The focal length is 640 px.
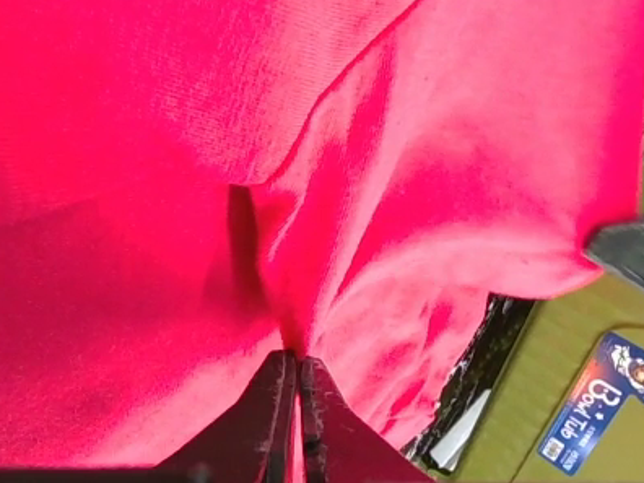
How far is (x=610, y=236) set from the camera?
8.91 inches

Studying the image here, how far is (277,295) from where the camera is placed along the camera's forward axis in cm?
14.0

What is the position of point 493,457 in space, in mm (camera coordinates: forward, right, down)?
(469, 129, 163)

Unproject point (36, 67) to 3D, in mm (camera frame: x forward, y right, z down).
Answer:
(81, -37, -22)

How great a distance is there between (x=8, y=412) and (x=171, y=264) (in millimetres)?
38

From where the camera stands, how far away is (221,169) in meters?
0.115

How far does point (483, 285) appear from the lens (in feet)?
0.820

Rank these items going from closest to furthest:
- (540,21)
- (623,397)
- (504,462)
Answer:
(540,21)
(623,397)
(504,462)

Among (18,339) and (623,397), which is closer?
(18,339)

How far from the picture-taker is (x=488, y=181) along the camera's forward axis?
0.658ft

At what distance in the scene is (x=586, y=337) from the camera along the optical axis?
0.384 metres

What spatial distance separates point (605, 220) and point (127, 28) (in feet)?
0.640

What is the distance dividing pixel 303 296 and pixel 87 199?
5.8 cm

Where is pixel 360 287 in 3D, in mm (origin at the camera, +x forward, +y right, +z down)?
(177, 11, 13)

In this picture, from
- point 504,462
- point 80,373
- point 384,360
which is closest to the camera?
point 80,373

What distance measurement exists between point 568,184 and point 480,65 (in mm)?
66

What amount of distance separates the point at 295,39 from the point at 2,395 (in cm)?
7.7

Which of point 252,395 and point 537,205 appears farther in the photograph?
point 537,205

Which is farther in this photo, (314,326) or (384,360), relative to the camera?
(384,360)

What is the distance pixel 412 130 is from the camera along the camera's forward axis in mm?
166

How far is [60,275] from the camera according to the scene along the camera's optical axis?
0.331 ft

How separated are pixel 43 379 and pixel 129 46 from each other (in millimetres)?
56

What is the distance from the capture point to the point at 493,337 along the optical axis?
0.441 m
